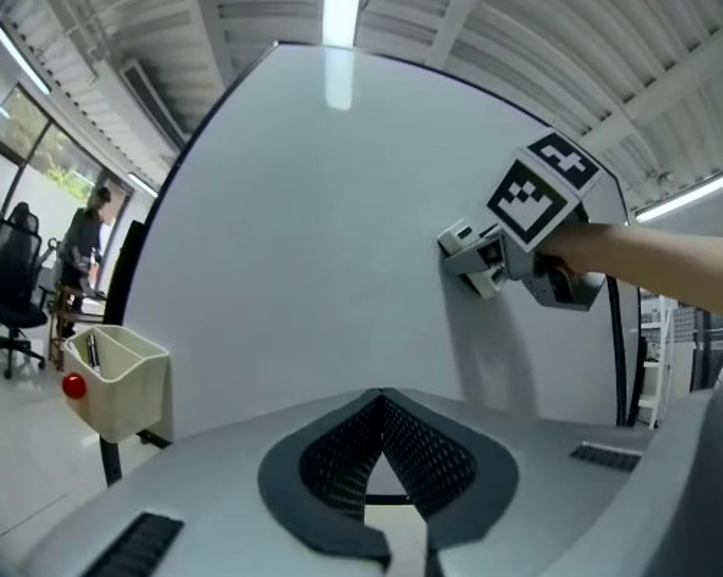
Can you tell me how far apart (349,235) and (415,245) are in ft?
0.31

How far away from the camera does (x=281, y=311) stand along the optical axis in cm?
27.2

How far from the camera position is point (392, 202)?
1.013 feet

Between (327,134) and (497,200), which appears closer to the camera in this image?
(497,200)

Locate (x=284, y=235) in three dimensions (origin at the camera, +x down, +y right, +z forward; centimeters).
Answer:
(-7.2, -10.6, 28.8)

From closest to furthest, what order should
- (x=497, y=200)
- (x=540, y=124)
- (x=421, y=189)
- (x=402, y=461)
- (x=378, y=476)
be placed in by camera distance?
(x=402, y=461) < (x=497, y=200) < (x=378, y=476) < (x=421, y=189) < (x=540, y=124)

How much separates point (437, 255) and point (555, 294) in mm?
166

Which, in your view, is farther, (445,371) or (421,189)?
(421,189)

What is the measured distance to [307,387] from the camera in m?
0.26

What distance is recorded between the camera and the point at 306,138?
0.32 metres

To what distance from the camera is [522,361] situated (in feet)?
0.94

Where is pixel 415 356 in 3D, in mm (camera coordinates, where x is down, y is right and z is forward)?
(90, 70, 275)

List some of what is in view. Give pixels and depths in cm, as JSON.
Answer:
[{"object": "board", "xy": [297, 246], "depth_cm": 28.7}, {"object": "eraser", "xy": [455, 235], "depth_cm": 27.3}]

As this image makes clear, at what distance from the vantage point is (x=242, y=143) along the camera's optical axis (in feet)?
1.01

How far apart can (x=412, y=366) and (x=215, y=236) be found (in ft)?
1.08

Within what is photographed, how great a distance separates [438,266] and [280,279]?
8.60 inches

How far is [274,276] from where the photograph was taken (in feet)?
0.91

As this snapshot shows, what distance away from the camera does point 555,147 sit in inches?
4.27
